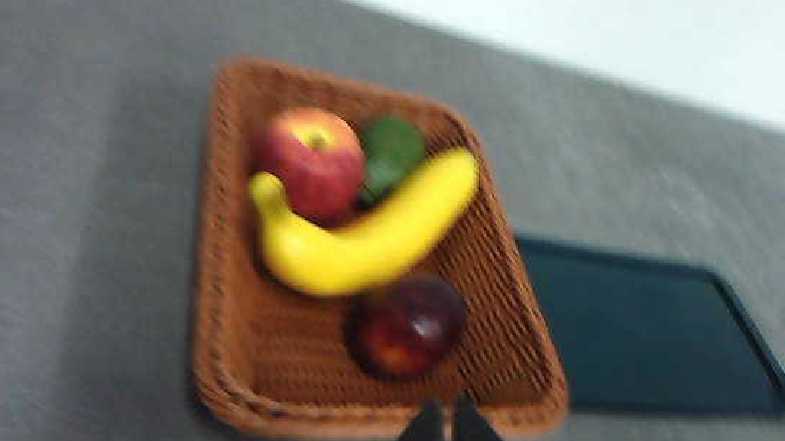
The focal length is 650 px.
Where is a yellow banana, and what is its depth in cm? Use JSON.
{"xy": [320, 260], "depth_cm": 36.0}
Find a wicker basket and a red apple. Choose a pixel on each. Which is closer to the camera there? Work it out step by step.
Wicker basket: pixel (275, 375), depth: about 35.8 cm
Red apple: pixel (308, 145), depth: about 39.4 cm
Comparison: 35.8 < 39.4
Answer: wicker basket
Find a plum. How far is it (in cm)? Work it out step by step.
Location: (404, 326)
Edges: (350, 350), (465, 307)
Apparent size = sqrt((465 - 350)^2 + (350 - 307)^2) = 123 px
Real size: about 6.9 cm
Distance = focal length * real size / apparent size = 650 * 6.9 / 123 = 36.5 cm
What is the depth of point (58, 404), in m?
0.312
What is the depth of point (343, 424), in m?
0.297
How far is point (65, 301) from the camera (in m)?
0.348
